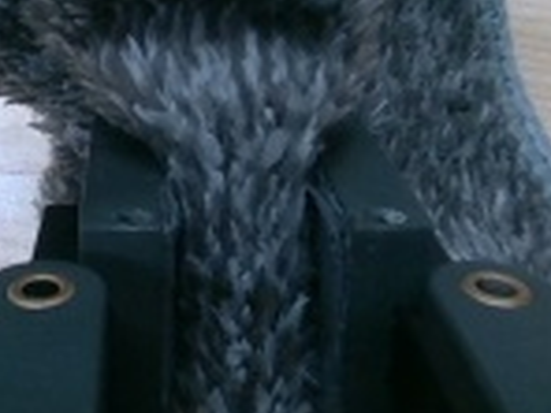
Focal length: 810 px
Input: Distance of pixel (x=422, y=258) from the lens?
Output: 8.0 cm
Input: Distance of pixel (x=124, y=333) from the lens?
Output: 7.7 cm
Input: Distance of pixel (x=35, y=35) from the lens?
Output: 8.8 cm
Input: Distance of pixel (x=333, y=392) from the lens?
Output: 8.3 cm
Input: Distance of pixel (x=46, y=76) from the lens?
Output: 9.2 cm
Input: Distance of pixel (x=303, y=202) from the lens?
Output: 8.4 cm
